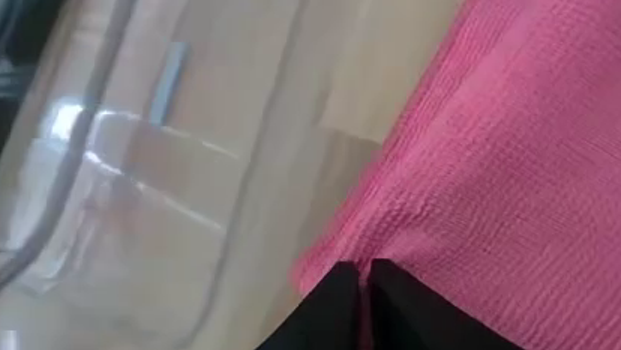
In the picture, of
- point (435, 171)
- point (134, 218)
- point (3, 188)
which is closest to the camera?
point (435, 171)

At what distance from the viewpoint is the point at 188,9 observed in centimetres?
23.5

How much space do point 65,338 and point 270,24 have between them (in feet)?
0.565

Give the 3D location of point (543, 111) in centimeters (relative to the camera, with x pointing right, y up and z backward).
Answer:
(5.4, 1.5, -11.3)

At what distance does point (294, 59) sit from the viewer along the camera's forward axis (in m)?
0.201

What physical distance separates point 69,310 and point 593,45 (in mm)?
233

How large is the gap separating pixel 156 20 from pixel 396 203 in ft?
0.609

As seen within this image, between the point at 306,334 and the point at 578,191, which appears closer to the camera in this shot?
the point at 306,334

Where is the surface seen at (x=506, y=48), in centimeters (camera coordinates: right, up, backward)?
(4.8, 3.1, -11.9)

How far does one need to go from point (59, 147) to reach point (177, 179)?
0.281 feet

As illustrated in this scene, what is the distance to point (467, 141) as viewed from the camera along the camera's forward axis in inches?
4.38

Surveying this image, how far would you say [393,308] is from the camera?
0.264 feet

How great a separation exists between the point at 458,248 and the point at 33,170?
238 mm

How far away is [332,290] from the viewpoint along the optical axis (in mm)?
86

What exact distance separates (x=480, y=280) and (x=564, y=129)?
4.0cm

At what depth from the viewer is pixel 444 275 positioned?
0.359 feet

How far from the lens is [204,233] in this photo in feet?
0.662

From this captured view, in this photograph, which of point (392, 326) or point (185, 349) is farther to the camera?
point (185, 349)

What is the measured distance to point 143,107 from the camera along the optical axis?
0.234 m

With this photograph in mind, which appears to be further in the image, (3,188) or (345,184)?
(3,188)

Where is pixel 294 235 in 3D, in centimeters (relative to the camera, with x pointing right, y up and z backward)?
(-0.6, -2.3, -18.3)

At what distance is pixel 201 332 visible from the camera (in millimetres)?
192

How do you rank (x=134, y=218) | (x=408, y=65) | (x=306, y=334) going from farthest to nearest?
(x=134, y=218) → (x=408, y=65) → (x=306, y=334)
